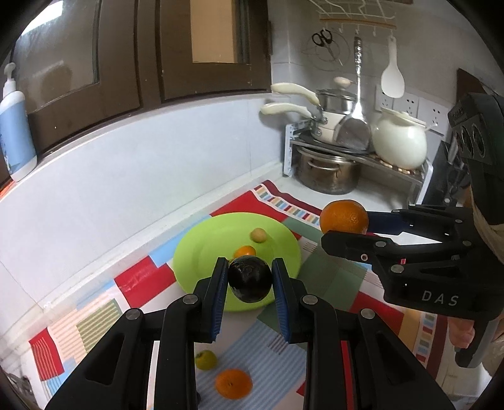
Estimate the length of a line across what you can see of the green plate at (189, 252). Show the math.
Real size ≈ 22.3 cm
Opposite edges: (173, 258), (296, 240)
Size in the image = sqrt((296 - 173)^2 + (258 - 240)^2) = 124 px
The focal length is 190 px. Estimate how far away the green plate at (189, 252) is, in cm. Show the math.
Depth = focal length * real size / size in the image = 190 * 22.3 / 124 = 34.2 cm
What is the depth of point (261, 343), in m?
0.21
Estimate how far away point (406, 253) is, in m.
0.08
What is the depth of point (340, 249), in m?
0.12
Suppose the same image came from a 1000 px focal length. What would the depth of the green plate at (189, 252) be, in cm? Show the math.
Depth = focal length * real size / size in the image = 1000 * 22.3 / 124 = 179.8 cm
